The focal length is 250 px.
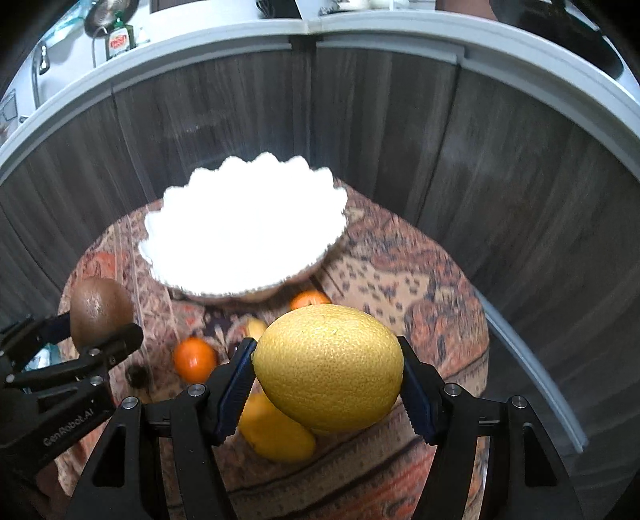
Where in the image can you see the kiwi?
(100, 310)

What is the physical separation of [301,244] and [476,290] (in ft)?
0.97

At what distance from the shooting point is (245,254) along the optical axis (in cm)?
32.7

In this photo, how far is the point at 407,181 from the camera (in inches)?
15.27

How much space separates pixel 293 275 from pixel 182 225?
225 millimetres

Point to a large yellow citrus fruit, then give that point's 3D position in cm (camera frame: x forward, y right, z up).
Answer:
(328,366), at (7.7, 0.2, -3.0)

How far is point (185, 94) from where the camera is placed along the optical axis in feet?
1.13

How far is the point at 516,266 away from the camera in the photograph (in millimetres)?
274

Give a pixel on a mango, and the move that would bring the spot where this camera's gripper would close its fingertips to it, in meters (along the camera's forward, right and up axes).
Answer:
[276, 434], offset (0.040, -0.040, -0.094)

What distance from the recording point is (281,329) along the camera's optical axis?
0.09m

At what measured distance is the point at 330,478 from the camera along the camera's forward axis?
0.17 m

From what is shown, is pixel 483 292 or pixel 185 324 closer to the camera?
pixel 185 324

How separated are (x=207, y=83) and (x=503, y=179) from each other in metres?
0.56

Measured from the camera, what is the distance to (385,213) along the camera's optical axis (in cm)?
37.9

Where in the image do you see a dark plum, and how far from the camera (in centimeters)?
[137, 375], 20.0 centimeters

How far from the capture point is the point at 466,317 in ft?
0.89

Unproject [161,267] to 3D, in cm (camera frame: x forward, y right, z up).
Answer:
(25.6, -19.8, 1.0)

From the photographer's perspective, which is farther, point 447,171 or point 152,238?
point 447,171

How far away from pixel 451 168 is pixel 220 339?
385 millimetres

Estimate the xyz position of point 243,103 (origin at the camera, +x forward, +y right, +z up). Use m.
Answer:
(0.436, -0.180, 0.386)

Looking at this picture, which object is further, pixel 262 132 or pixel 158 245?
pixel 262 132
